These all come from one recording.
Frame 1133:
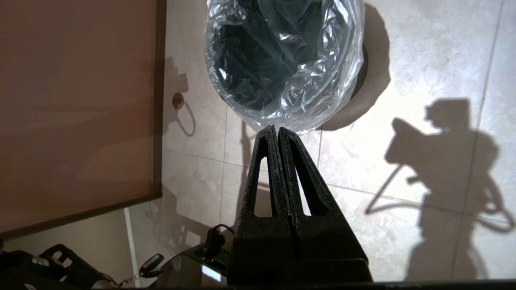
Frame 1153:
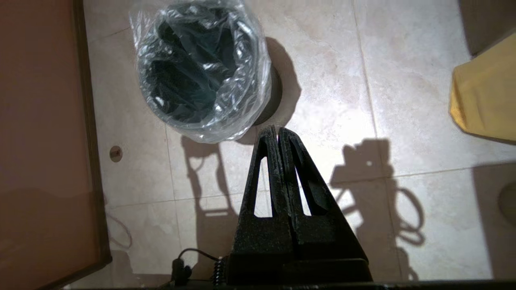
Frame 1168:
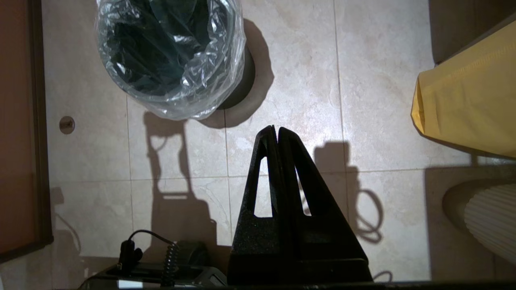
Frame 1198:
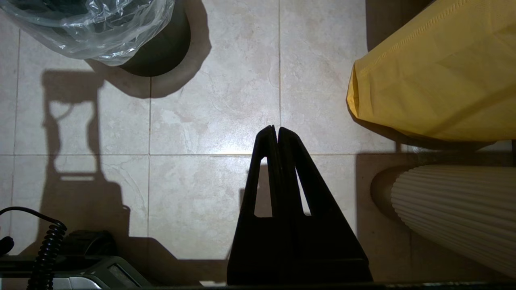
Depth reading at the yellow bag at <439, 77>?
0.371 m

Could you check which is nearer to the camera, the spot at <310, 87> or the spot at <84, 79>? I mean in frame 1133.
the spot at <310, 87>

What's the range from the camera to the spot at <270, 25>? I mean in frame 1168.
0.682 m

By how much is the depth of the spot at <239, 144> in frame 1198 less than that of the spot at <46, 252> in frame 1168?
0.241 m

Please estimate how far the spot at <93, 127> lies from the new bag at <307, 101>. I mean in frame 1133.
0.720 m

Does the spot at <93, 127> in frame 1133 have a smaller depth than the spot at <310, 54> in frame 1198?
no

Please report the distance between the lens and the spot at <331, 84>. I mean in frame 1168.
0.649 m

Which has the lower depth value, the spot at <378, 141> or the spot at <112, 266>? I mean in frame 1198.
the spot at <112, 266>

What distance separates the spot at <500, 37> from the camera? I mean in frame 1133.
0.455 m

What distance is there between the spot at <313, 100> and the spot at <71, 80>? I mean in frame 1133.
0.717 m

